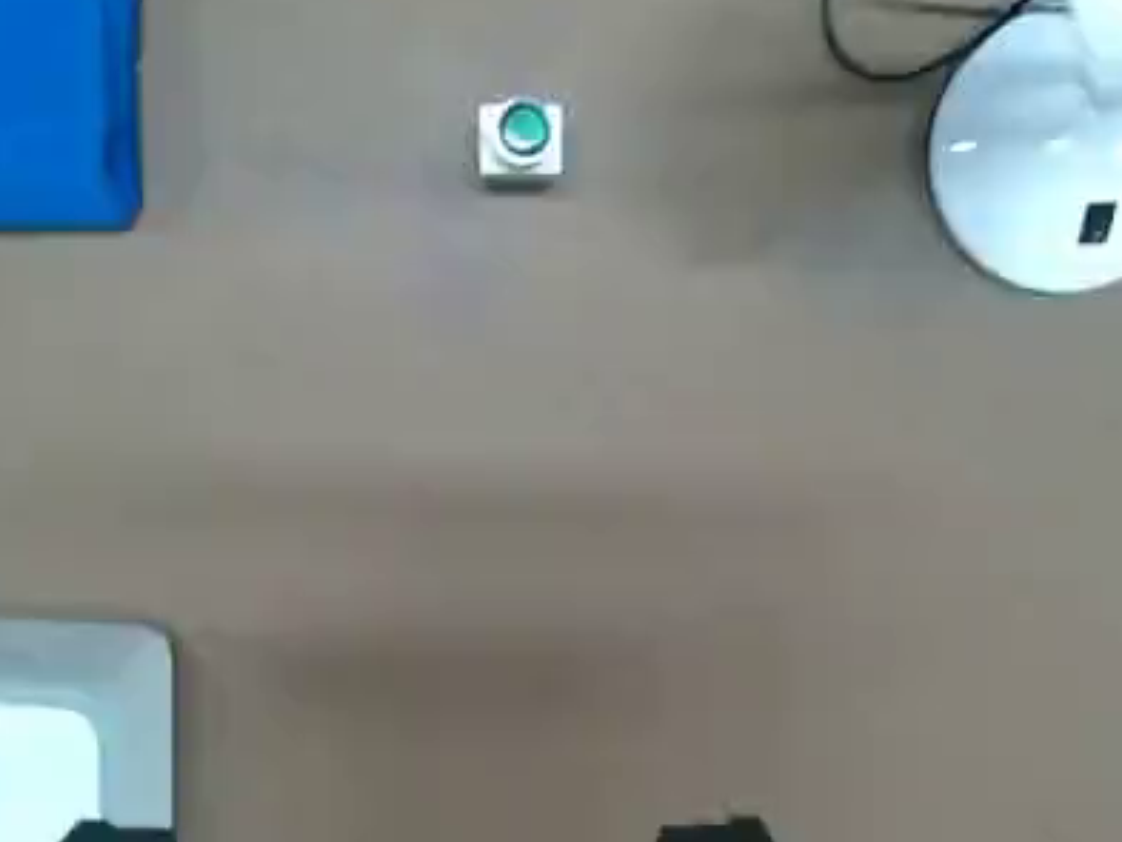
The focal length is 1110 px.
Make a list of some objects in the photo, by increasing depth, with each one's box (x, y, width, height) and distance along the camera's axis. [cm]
white plastic box: [474, 97, 91, 91]; 46.8 cm
green push button: [500, 103, 51, 57]; 47.1 cm

